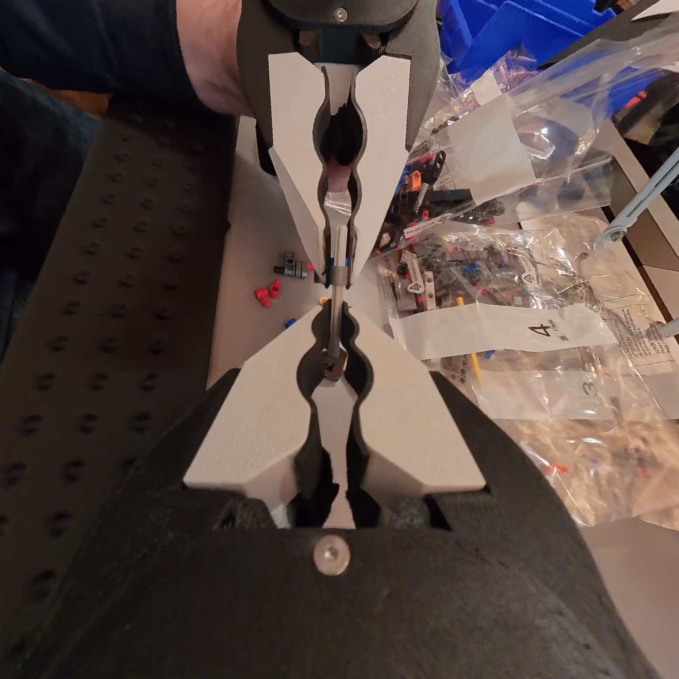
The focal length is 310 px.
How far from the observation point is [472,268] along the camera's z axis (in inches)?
11.17

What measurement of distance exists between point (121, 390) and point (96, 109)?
691mm

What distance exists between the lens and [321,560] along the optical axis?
49 mm

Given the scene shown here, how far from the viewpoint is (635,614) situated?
0.21 meters

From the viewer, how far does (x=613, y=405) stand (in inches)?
9.87

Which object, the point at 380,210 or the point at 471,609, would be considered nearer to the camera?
the point at 471,609

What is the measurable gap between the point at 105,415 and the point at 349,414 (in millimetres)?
141

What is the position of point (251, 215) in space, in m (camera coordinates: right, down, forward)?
(-0.075, -0.107, 0.264)

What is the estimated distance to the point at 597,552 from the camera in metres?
0.23

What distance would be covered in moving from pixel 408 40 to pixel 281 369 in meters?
0.16

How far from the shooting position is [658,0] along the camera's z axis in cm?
37.4

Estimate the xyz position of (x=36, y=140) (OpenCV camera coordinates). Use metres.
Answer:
(-0.331, -0.217, 0.333)

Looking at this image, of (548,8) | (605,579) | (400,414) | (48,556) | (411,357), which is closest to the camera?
(400,414)

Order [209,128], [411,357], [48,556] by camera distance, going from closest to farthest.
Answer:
[411,357] → [48,556] → [209,128]

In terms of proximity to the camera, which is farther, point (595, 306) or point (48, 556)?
point (595, 306)

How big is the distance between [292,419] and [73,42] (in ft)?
1.07

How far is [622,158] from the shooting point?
1.806ft

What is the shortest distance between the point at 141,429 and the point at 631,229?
63.3 centimetres

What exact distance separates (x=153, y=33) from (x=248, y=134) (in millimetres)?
100

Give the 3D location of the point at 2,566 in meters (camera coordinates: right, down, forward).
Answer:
(-0.138, 0.093, 0.125)

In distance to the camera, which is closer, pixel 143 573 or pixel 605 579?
pixel 143 573

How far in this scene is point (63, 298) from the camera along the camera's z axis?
175 mm

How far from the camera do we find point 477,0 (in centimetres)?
52.2
